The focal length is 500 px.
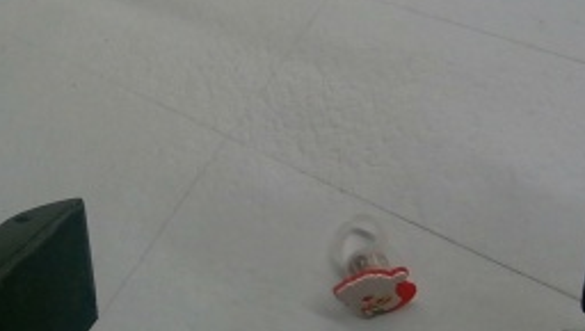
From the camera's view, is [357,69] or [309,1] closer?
[357,69]

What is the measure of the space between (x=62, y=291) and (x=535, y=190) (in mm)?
160

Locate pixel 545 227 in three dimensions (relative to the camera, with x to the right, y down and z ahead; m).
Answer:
(0.088, 0.021, 0.171)

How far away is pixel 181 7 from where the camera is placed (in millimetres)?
252

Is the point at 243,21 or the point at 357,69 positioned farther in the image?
the point at 243,21

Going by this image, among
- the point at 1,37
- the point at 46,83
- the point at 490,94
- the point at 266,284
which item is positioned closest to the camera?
the point at 266,284

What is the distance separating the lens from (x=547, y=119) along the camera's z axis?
191 millimetres

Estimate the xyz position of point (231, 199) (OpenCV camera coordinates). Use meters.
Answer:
(-0.024, 0.014, 0.197)

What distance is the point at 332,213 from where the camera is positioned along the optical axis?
187 mm

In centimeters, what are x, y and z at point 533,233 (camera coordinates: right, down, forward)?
(8.4, 2.4, 17.1)

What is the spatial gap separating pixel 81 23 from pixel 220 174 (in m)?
0.12

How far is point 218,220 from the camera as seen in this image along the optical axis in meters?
0.19

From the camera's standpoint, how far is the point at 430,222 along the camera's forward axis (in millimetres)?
179

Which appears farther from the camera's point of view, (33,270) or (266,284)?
(266,284)

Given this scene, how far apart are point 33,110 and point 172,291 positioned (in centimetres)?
12.0

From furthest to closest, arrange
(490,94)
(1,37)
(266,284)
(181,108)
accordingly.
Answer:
(1,37), (181,108), (490,94), (266,284)

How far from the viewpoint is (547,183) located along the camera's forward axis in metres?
0.18

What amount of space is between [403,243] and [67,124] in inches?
6.27

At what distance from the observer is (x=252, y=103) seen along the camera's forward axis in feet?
0.71

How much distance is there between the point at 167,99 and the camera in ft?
0.74

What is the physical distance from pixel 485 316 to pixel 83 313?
0.13 metres

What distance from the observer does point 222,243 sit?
0.19 meters

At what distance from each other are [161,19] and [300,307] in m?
0.16
